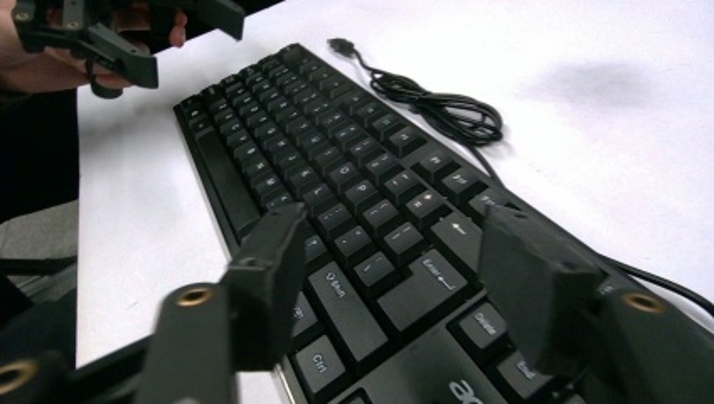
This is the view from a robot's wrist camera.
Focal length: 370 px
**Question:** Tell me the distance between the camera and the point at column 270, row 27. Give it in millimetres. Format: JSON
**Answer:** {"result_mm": 432}

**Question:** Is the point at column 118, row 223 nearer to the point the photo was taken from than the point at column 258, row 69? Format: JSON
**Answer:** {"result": true}

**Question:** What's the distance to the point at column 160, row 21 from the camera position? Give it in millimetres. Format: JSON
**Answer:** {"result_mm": 285}

